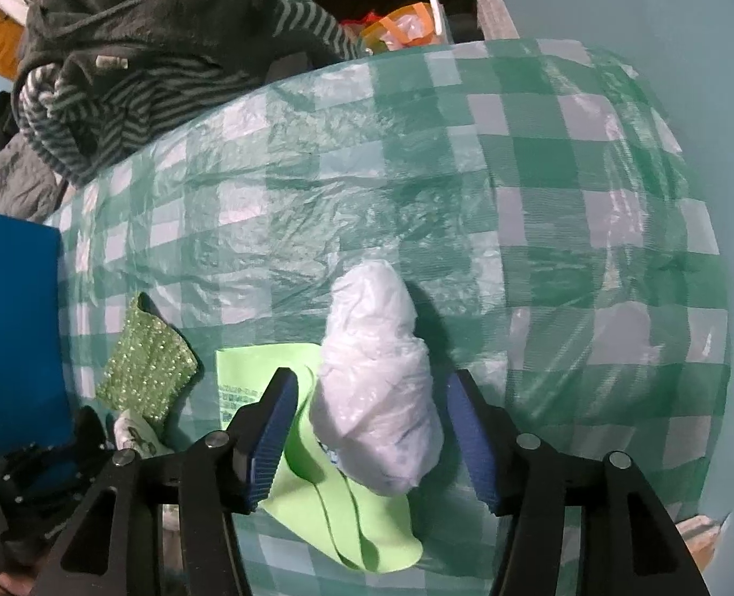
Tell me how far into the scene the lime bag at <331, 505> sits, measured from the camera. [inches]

Approximately 5.6 inches.

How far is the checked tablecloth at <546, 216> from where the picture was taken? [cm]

Approximately 13.8 centimeters.

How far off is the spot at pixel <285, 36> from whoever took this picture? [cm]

Approximately 27.4 centimeters.

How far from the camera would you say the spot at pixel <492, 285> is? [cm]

Approximately 14.3 centimeters.

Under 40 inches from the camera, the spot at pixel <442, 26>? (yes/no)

Yes.

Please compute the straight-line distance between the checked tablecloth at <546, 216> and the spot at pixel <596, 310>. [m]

Approximately 0.051 meters.

